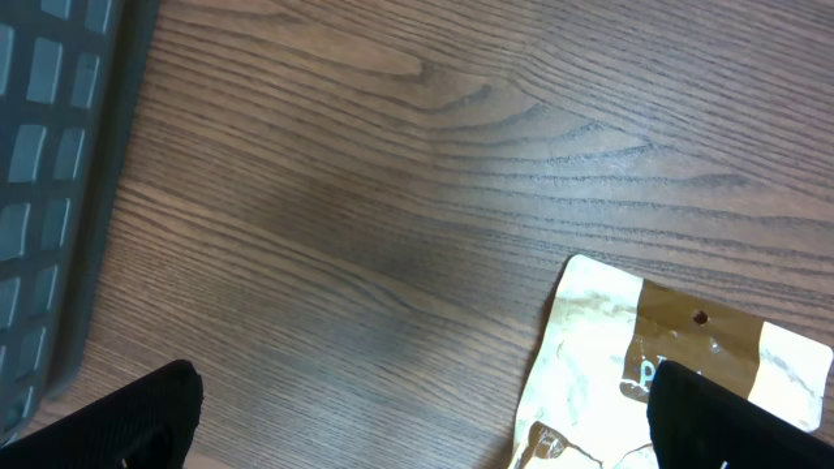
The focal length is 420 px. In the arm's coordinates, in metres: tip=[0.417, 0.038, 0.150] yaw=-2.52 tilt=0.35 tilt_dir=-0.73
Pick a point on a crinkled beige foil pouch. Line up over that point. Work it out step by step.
Crinkled beige foil pouch: pixel (627, 325)
Where the gripper would land: (439, 263)
Offset right in the image ≈ 0.110 m
Offset up in the image ≈ -0.033 m
Image right, in the arm's axes = (cos(yaw), sin(yaw)) = (cos(-2.52), sin(-2.52)) = (-0.813, -0.582)
Image up, in the arm's axes = (-sin(yaw), cos(yaw)) = (0.582, -0.813)
Move = offset right · image right + offset up · image up = 0.110 · (-0.813, -0.582) + (-0.033) · (0.582, -0.813) = (-0.109, -0.037) m
New position = tip + move = (0.417, 0.038) + (-0.109, -0.037) = (0.308, 0.001) m
Distance to move = √((-0.109)² + (-0.037)²) = 0.115 m
Lined up to begin with (within 0.02 m)? 0.115 ≥ 0.02, so no
